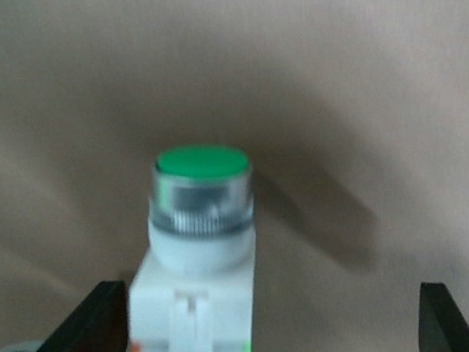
I need the distance between the fingertips and the whitish green-capped button. [centimetres]
Answer: 5.2 cm
